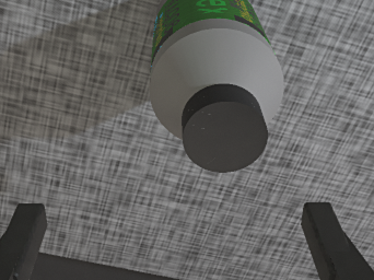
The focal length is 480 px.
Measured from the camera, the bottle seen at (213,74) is seventeen centimetres away.
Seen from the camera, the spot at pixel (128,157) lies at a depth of thirty-one centimetres.
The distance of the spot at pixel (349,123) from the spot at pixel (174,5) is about fourteen centimetres.
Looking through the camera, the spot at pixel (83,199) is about thirty-three centimetres away.
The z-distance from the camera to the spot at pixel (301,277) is thirty-eight centimetres.
